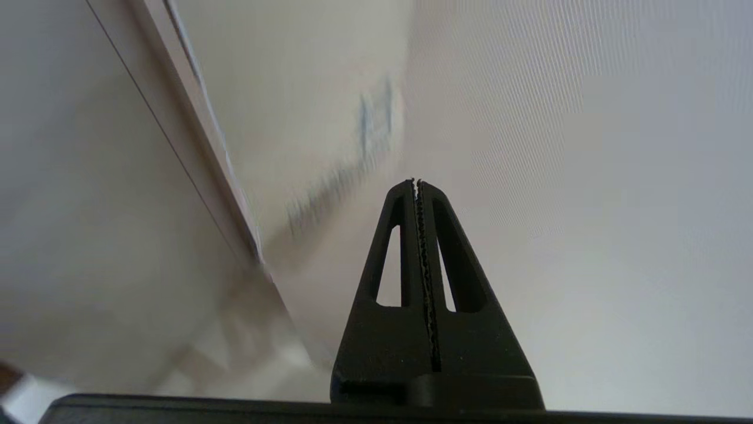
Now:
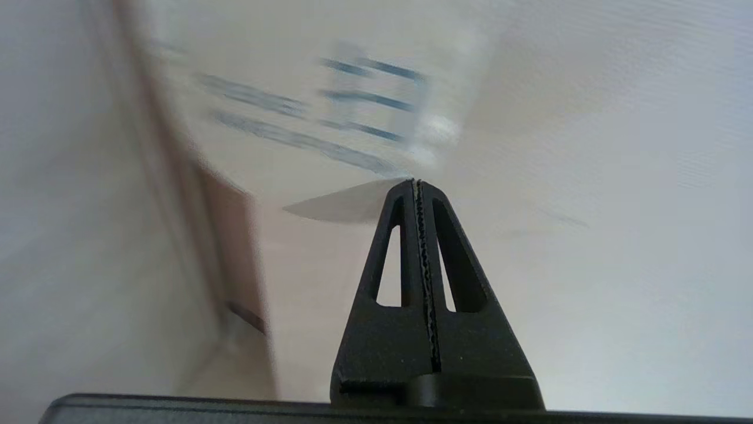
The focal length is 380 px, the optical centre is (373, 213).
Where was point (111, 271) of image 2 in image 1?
[144, 211]
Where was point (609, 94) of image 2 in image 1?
[432, 54]
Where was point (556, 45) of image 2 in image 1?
[383, 17]
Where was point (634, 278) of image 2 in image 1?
[502, 200]
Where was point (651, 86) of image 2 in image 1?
[458, 46]
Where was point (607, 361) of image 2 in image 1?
[509, 268]
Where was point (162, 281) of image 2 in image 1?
[189, 217]
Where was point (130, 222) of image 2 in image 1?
[153, 168]
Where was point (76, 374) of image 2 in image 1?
[131, 294]
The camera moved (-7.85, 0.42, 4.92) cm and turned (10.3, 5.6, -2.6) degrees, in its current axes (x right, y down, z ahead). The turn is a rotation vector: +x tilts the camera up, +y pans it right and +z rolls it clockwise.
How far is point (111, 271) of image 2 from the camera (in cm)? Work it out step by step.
Match in image 1: (144, 211)
Lens distortion: small
With the camera's turn undone = (144, 211) rotated by (-10.3, -5.6, 2.6) degrees = (85, 270)
Disparity in x = 85 - 111 = -26 px
Pixels from centre = 85 - 373 = -288 px
Depth = (focal length * move right - pixels from centre * move ahead) / disparity = (380 * (-7.85) - (-288) * 4.92) / (-26) = (-2983 - (-1416.96)) / (-26) = -1566.04 / (-26) = 60.2 cm
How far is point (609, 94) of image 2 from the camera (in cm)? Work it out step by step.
Match in image 1: (432, 54)
Lens distortion: small
With the camera's turn undone = (432, 54) rotated by (-10.3, -5.6, 2.6) degrees = (397, 132)
Disparity in x = 397 - 609 = -212 px
Pixels from centre = 397 - 373 = 24 px
Depth = (focal length * move right - pixels from centre * move ahead) / disparity = (380 * (-7.85) - 24 * 4.92) / (-212) = (-2983 - 118.08) / (-212) = -3101.08 / (-212) = 14.6 cm
